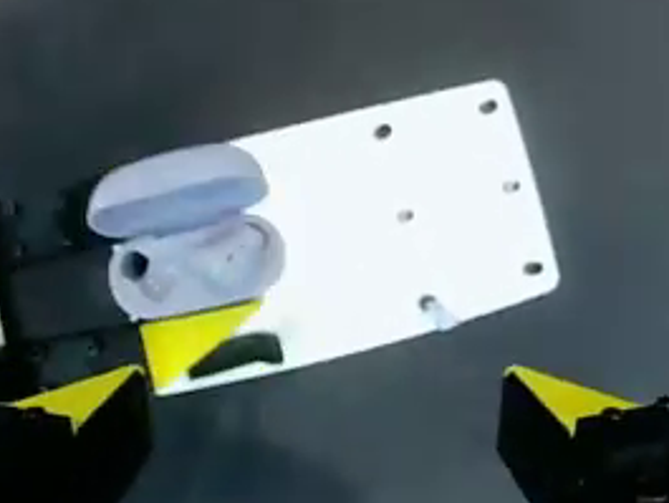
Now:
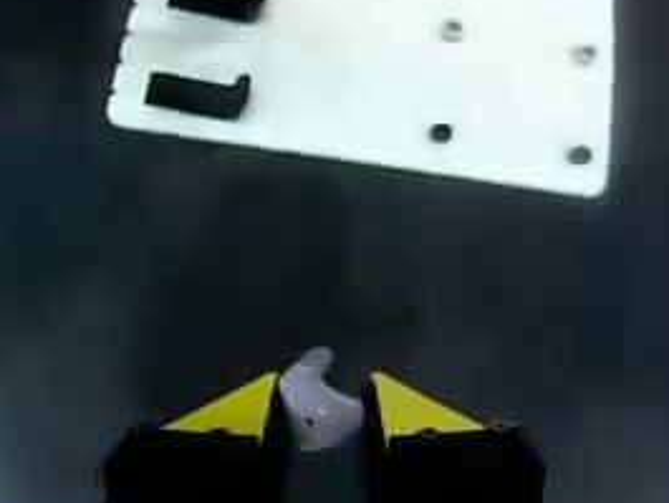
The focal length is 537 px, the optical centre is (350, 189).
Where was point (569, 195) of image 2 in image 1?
[536, 298]
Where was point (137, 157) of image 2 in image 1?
[193, 410]
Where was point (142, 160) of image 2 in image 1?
[198, 410]
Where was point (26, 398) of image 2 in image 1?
out of view
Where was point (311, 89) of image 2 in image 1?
[314, 306]
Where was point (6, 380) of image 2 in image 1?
out of view
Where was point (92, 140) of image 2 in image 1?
[144, 409]
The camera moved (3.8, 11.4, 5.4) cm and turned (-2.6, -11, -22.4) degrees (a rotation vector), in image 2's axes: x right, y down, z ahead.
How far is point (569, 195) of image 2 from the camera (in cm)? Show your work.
Same point in image 1: (536, 298)
Lens distortion: too large to triangulate
Depth by eye: about 28.0 cm
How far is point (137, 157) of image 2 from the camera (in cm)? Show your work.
Same point in image 1: (193, 410)
Lens distortion: too large to triangulate
Depth by eye: about 30.2 cm
